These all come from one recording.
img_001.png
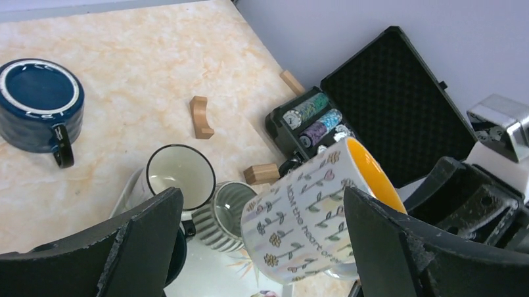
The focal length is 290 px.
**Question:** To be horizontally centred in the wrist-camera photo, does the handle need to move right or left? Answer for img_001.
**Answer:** Right

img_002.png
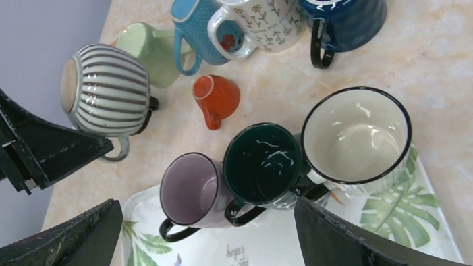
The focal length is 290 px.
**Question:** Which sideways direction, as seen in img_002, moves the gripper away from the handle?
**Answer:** Left

